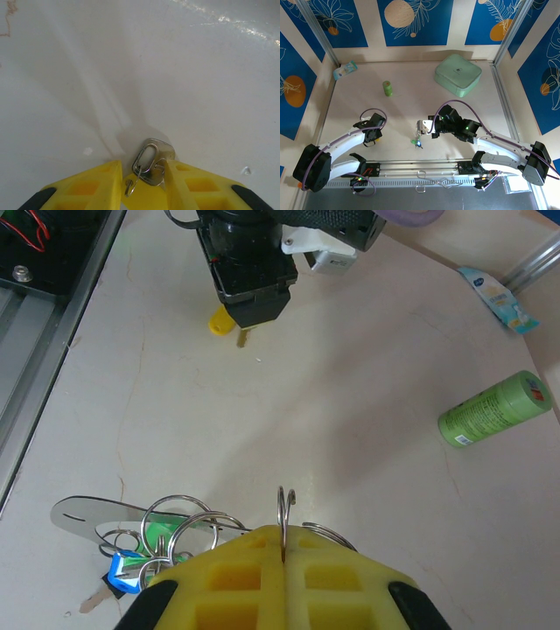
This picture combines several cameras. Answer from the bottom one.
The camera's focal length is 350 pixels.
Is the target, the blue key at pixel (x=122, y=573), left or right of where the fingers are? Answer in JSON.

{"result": "left"}

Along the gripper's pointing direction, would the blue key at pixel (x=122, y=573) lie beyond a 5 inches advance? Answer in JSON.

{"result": false}

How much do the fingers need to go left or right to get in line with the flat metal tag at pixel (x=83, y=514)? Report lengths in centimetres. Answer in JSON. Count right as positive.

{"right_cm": -13.2}

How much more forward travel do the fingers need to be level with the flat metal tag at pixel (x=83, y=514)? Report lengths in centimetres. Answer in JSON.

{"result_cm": 10.4}

